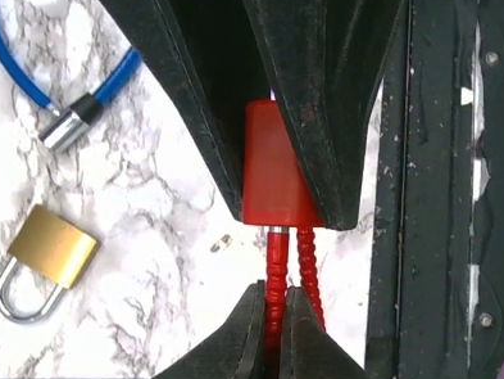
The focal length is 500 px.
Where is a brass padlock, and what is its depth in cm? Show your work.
Position in the image: (49, 246)
Opposite edges: (10, 318), (69, 222)
Size in the image = sqrt((69 - 10)^2 + (318 - 222)^2) = 113 px
Physical size: about 10.3 cm
Depth = focal length * physical size / size in the image = 500 * 10.3 / 113 = 45.6 cm
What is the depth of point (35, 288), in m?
0.452
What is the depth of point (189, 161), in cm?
46.2
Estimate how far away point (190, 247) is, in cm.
45.5
